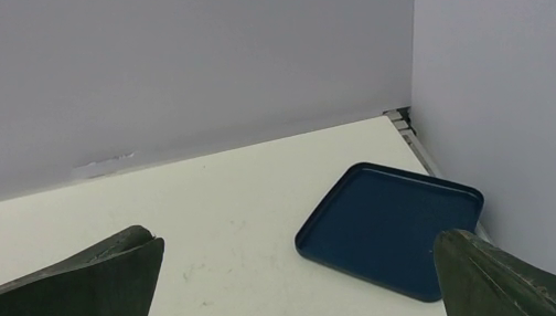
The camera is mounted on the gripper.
> Please compare the spot at (9, 225) and the spot at (512, 103) and say which is nearer to the camera.
the spot at (512, 103)
> The spot at (257, 72) closer than 30 cm to the lens? (yes/no)
no
> Depth to the spot at (84, 154), please. Roughly is fine.
77 cm
> Camera distance of the spot at (376, 186)? Roughly is fine.
64 cm
> The spot at (39, 41) — depth? Roughly is fine.
66 cm
> Judging from the image, how far is the spot at (39, 41) from the spot at (512, 103)? Roughly is fine.
60 cm
> Quick one: depth of the spot at (107, 20)? Roughly is fine.
66 cm
